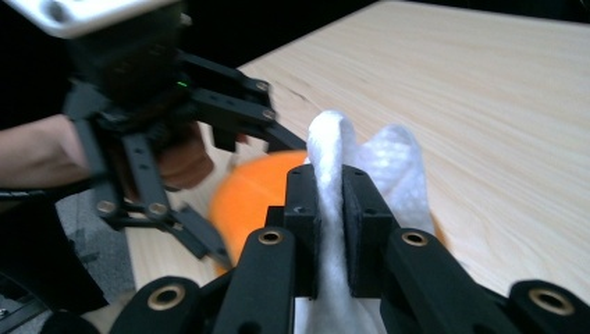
**depth of the white wipe at column 397, row 167
Measure in inches. Don't use digits.**
Six inches.

**depth of the surface at column 377, row 148
Measure in inches. Don't use digits.**
Six inches.

**Of the surface at column 422, row 251 and the surface at column 507, row 215, which has the smaller depth?**
The surface at column 422, row 251.

**Checking: how far is the surface at column 422, row 251 from the white wipe at column 397, row 167? Measure in inches. Don't use digits.**
Three inches.

**What's the depth to the surface at column 479, row 249? Measure in inches. Don't use digits.**
Eight inches.

**How far is the surface at column 134, row 234 from me, looking through this camera? Measure in inches. Don't use digits.**
Twelve inches.

**How far back from the lens is the surface at column 452, row 82? Measure in inches. Don't use digits.**
Fourteen inches.

**Is the surface at column 468, row 177 in excess of 6.7 inches from the lens?**
Yes.

